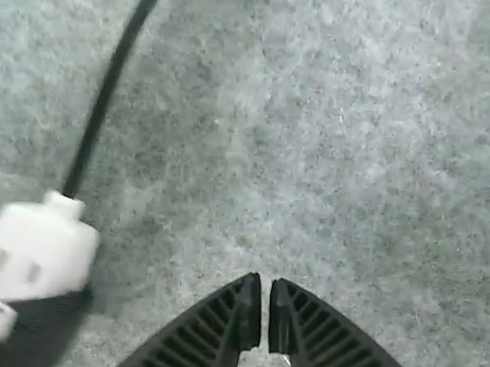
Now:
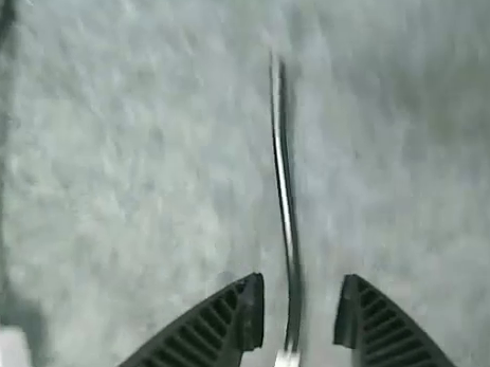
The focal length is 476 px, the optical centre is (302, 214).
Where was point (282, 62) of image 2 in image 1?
out of view
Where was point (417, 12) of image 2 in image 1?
out of view
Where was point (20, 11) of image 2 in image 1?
out of view
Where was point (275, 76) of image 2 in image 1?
out of view
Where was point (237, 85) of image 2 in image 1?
out of view
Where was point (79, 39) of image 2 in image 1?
out of view
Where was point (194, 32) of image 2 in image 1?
out of view
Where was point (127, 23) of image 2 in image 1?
out of view
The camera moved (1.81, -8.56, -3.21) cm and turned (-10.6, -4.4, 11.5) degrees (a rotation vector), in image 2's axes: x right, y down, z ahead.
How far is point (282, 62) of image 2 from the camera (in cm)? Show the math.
In image 1: out of view, so can't triangulate
Depth: about 18.8 cm
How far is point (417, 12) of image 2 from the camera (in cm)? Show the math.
In image 1: out of view, so can't triangulate
Depth: about 18.3 cm
